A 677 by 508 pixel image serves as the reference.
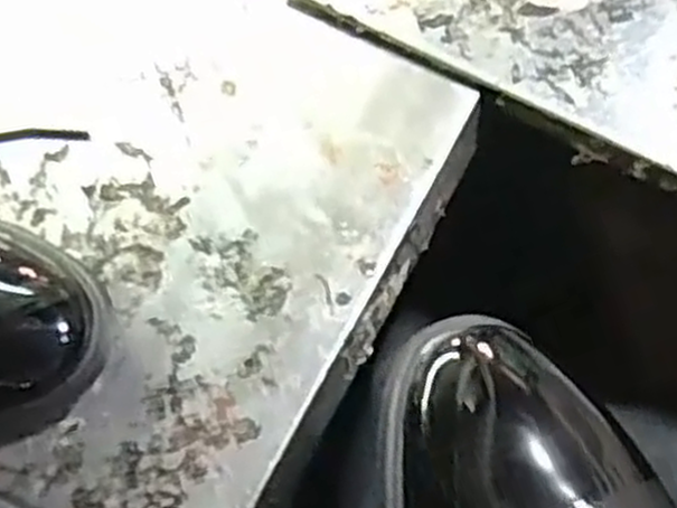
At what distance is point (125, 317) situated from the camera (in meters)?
0.357

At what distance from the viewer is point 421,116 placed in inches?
14.28

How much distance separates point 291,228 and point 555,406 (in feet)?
0.466

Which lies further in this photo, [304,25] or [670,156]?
[304,25]

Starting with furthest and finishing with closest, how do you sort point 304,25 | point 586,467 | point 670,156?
point 304,25 → point 670,156 → point 586,467

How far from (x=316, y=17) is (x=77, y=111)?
10.2 centimetres

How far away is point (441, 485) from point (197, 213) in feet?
0.544

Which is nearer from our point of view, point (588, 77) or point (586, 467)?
point (586, 467)

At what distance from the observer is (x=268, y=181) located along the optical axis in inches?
14.29

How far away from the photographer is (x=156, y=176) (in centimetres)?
37.2

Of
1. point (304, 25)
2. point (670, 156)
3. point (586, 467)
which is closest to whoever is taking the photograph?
point (586, 467)

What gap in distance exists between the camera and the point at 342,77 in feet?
1.211

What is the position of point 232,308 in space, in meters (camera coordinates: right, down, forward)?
(-0.039, 0.021, 0.353)

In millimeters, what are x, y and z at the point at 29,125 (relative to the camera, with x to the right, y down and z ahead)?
(-120, -50, 388)

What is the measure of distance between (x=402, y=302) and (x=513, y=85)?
9.25 inches

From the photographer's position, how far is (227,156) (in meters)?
0.369

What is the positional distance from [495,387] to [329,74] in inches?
6.63

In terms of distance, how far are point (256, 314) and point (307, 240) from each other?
0.035 meters

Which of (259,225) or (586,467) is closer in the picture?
(586,467)

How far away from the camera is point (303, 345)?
34.4 centimetres

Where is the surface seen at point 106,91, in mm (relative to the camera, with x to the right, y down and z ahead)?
(-91, -65, 387)

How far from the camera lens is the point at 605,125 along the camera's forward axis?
34.2cm

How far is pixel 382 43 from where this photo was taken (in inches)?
14.51
